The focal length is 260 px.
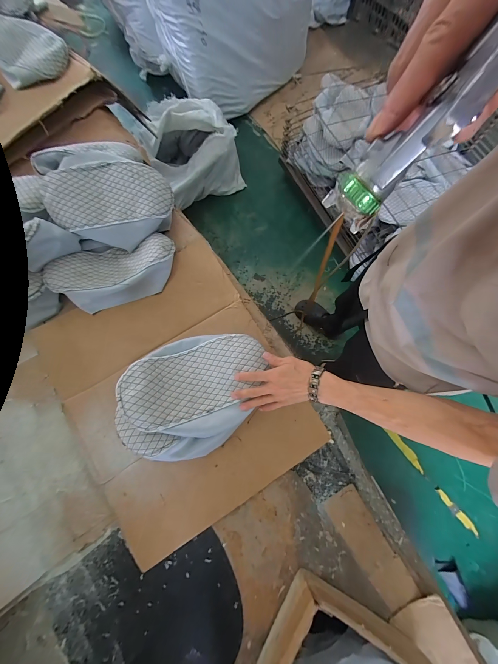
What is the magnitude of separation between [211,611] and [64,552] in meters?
0.33

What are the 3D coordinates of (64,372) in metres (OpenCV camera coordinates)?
(-0.456, 0.102, 0.633)

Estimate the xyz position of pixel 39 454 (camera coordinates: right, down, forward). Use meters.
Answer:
(-0.490, 0.288, 0.598)

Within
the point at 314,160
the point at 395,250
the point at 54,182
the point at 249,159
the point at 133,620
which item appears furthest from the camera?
the point at 249,159

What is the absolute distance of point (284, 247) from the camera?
1523 millimetres

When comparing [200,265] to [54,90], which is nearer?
[200,265]

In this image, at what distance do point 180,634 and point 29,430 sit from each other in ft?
1.79

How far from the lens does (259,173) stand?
163.7 centimetres

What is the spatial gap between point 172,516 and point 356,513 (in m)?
0.41

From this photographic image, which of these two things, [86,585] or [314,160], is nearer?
[86,585]

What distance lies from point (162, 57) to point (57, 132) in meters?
1.35

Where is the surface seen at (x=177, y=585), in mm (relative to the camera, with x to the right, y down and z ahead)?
(-150, 530, 534)

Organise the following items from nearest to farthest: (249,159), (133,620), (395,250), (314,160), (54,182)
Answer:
(395,250), (133,620), (54,182), (314,160), (249,159)

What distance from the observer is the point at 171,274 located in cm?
67.7

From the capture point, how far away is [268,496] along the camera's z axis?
1.901 feet

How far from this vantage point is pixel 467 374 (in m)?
0.32

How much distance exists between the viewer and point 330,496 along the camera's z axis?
0.58 meters

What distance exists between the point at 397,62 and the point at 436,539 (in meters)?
1.75

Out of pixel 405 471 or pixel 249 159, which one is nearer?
pixel 405 471

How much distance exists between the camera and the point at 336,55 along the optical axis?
1.77 m

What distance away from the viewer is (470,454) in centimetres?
32.7

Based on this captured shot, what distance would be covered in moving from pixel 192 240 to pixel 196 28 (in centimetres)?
145.1

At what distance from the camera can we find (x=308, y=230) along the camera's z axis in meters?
1.54
